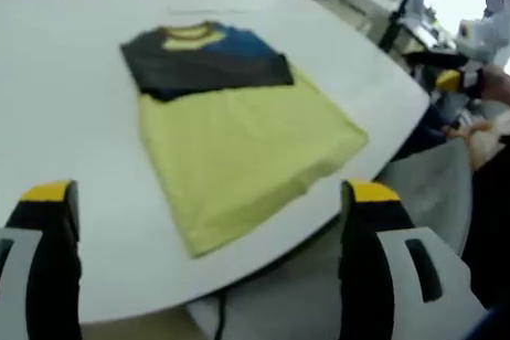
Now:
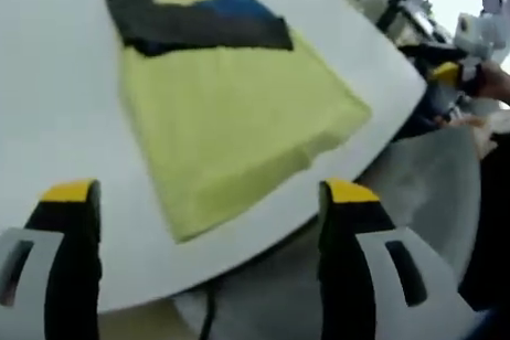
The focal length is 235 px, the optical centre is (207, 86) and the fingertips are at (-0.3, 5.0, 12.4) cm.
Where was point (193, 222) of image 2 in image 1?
[206, 241]
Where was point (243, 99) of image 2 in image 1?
[248, 136]
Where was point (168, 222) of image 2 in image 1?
[183, 242]
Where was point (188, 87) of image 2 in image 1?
[199, 129]
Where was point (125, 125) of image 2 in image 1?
[144, 164]
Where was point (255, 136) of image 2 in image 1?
[259, 168]
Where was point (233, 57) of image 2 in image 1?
[239, 97]
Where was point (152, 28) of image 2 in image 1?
[165, 74]
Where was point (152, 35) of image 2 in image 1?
[165, 83]
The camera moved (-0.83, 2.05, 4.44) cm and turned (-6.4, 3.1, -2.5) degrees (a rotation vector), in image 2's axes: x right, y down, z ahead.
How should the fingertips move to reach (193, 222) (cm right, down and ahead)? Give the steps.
Same point in image 1: (206, 241)
Lens distortion: too large to triangulate
Depth by eye ≈ 18.4 cm
Right of the camera ≈ -1.2 cm
Down from the camera ≈ 12.1 cm
Offset = (right, down, depth) − fingertips = (-1.2, 12.1, 18.4) − (-0.3, 5.0, 12.4) = (-0.9, 7.1, 6.0) cm
Between the fingers? no
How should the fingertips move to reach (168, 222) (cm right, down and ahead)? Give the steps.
Same point in image 1: (183, 242)
Lens distortion: too large to triangulate
Depth by eye ≈ 17.9 cm
Right of the camera ≈ -3.4 cm
Down from the camera ≈ 11.9 cm
Offset = (right, down, depth) − fingertips = (-3.4, 11.9, 17.9) − (-0.3, 5.0, 12.4) = (-3.1, 6.9, 5.5) cm
Between the fingers? no
